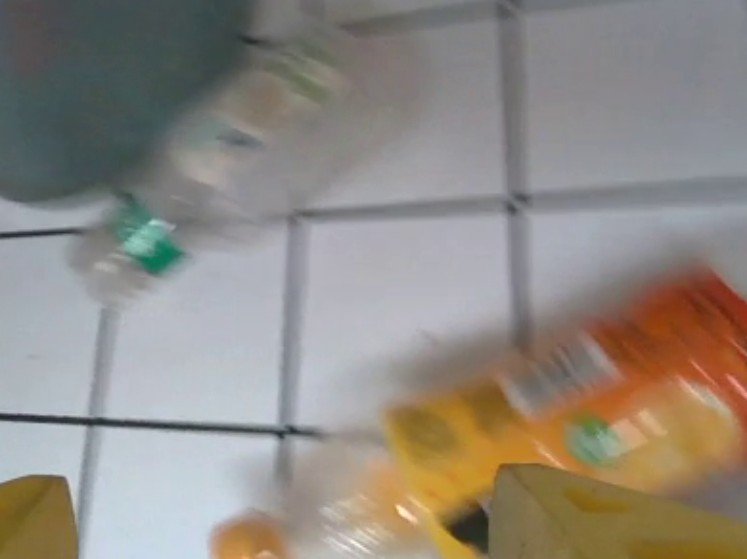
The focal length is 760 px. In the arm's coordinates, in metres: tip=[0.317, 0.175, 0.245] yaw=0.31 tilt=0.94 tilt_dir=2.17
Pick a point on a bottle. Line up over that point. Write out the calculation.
Bottle: at (652, 397)
Spot straight below the gripper: (497, 549)
Gap right in the picture ~ 0.059 m
Gap up in the picture ~ 0.041 m
Picture right, in the arm's axes = (cos(yaw), sin(yaw)) = (cos(0.31), sin(0.31)) = (0.952, 0.305)
Picture up, in the arm's axes = (-sin(yaw), cos(yaw)) = (-0.305, 0.952)
Move = gap right * picture right + gap up * picture up = 0.059 * (0.952, 0.305) + 0.041 * (-0.305, 0.952) = (0.044, 0.057) m
New position = tip + move = (0.317, 0.175) + (0.044, 0.057) = (0.361, 0.232) m
Distance to move = sqrt(0.044**2 + 0.057**2) = 0.072 m
Already lined up (within 0.02 m)? 0.072 >= 0.02, so no
